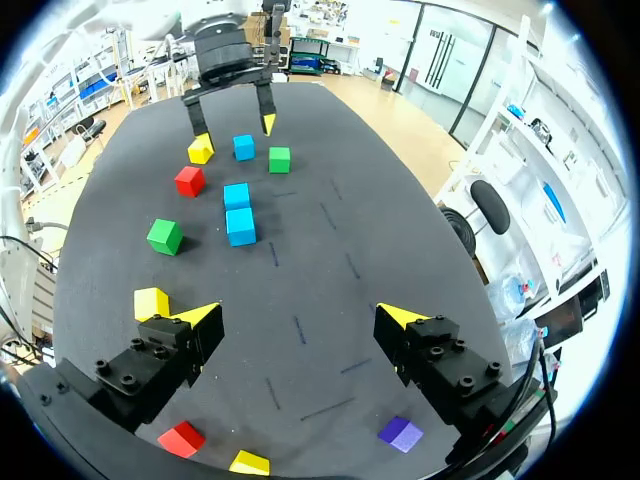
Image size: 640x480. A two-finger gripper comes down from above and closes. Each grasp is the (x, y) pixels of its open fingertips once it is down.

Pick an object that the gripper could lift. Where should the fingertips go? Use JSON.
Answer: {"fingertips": [[146, 236], [193, 247]]}

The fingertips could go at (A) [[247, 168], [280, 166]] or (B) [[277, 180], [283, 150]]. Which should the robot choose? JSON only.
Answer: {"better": "B", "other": "finger_hits_object"}

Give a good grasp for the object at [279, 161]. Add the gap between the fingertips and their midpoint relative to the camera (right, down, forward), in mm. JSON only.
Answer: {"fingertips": [[262, 164], [295, 164]], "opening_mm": 51, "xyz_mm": [-43, -108, 315]}

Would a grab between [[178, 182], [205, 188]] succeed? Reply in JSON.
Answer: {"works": true}

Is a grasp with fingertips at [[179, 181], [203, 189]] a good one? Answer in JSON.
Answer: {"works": true}

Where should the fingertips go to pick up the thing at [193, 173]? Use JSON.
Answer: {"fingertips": [[181, 200], [204, 172]]}

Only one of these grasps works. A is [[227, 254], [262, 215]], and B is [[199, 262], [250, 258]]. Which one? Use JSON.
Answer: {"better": "A", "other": "misses"}

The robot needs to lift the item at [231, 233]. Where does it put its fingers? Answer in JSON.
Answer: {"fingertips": [[221, 234], [263, 228]]}

